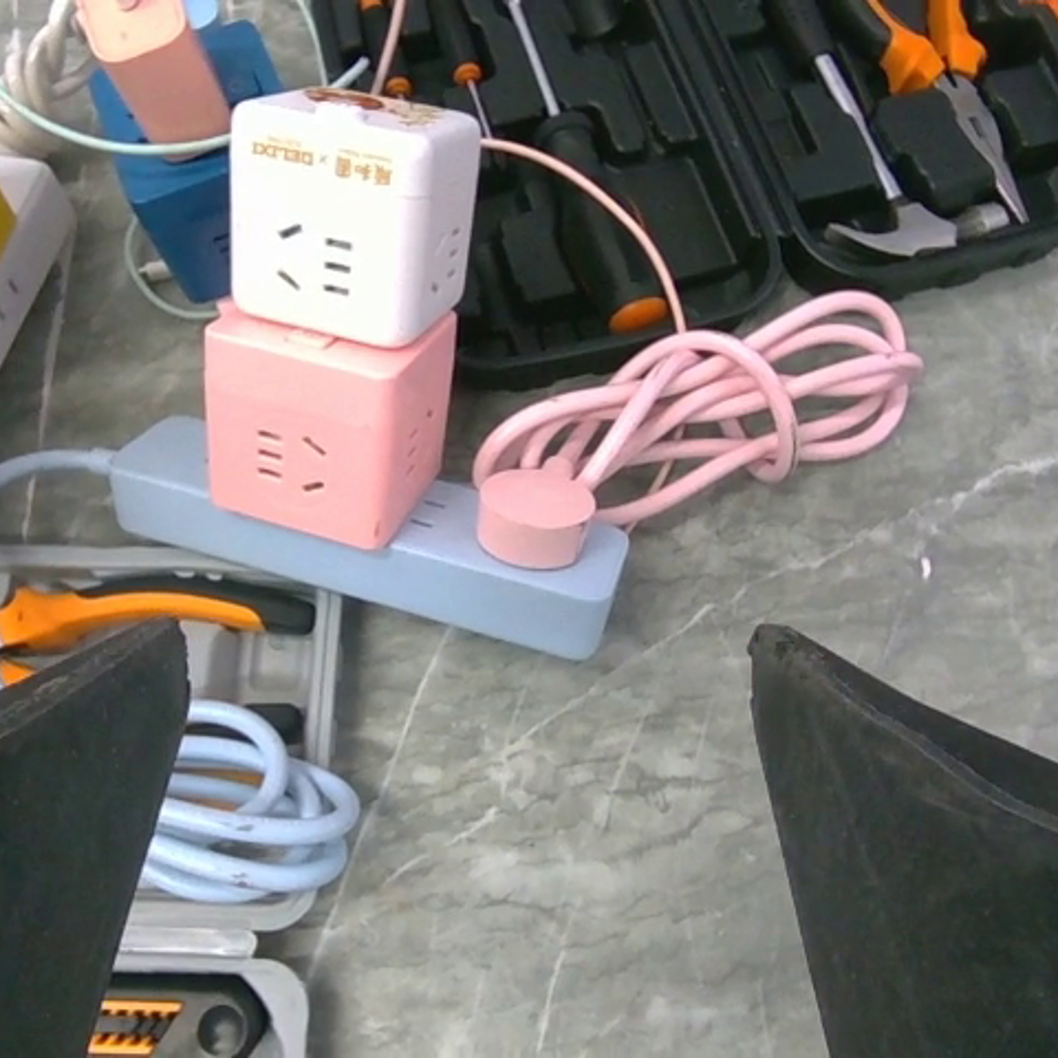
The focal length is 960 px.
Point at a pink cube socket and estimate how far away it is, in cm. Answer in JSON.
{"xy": [322, 406], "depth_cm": 26.8}
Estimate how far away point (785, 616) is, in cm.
35.1
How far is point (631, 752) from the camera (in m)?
0.334
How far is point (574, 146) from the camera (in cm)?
37.8
